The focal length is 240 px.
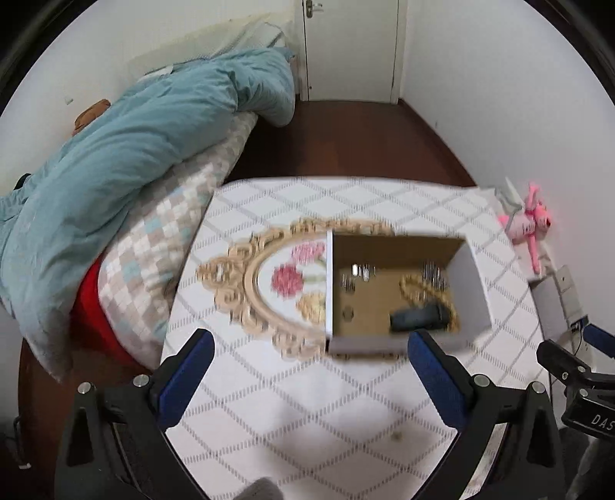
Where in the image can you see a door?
(350, 50)

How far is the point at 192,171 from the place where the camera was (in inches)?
16.79

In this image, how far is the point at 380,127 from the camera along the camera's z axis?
1.45 metres

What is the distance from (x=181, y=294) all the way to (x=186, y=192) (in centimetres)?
20.9

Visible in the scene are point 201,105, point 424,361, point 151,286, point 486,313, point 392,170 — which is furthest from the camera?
point 392,170

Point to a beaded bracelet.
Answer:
[413, 287]

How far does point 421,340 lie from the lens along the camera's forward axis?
94 mm

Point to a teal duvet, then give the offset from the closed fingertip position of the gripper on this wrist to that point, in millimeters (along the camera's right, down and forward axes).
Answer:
(127, 162), offset (-294, -195, 139)

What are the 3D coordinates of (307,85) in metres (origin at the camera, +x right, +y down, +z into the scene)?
(-0.021, -1.561, 1.665)

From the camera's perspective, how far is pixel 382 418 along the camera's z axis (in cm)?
20.3

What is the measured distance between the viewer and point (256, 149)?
4.244ft

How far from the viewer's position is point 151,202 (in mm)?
355

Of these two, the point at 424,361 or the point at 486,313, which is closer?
the point at 424,361

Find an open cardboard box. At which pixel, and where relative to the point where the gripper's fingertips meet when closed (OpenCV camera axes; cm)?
(473, 277), offset (19.0, -1.6, 9.6)

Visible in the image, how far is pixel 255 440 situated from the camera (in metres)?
0.19

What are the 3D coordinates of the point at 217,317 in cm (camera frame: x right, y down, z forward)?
(-11.6, 7.0, 27.5)

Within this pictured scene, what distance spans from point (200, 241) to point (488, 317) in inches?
15.74

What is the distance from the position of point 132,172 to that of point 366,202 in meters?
0.40

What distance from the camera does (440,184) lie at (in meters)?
1.09

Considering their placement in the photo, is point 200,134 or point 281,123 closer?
point 200,134

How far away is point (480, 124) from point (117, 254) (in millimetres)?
1431

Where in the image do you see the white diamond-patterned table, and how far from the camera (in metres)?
(308, 404), 0.217 metres
